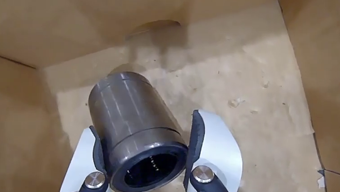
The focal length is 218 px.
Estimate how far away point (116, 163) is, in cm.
10.6
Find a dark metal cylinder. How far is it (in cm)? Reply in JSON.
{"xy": [135, 116], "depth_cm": 11.6}
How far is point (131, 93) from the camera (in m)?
0.127
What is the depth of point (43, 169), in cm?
17.4
